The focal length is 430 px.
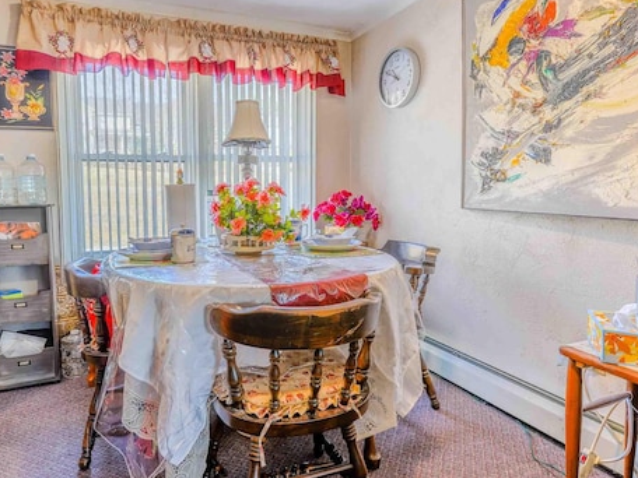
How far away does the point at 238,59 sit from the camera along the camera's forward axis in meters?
3.02

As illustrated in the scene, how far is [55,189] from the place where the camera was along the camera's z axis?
2.65 metres

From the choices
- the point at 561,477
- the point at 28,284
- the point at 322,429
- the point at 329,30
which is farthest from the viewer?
the point at 329,30

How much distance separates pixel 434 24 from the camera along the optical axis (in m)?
2.69

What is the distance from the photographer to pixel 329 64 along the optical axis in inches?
133

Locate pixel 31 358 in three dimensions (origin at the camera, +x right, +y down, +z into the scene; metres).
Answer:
(-1.70, 0.71, 2.43)

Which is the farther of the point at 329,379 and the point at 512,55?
the point at 512,55

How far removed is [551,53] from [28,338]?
3.13m

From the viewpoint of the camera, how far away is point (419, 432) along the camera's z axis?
2180mm

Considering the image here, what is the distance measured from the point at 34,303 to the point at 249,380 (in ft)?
5.55

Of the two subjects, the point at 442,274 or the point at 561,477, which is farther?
the point at 442,274

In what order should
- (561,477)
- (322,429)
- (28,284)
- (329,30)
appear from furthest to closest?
1. (329,30)
2. (28,284)
3. (561,477)
4. (322,429)

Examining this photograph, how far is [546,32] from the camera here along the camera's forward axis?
6.62 ft

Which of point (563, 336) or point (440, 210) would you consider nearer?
point (563, 336)

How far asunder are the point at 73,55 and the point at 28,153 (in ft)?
2.23

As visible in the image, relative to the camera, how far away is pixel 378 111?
10.7 ft

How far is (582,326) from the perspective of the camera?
6.69 feet

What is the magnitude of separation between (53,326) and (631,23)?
3.16m

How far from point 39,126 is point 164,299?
1914 millimetres

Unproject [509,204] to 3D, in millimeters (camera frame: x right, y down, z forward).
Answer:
(943, -177, 2277)

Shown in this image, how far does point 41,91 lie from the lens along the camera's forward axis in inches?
100

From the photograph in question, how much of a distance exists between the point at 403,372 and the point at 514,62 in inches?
61.3

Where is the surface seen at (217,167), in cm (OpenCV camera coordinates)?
(-76, -54, 313)
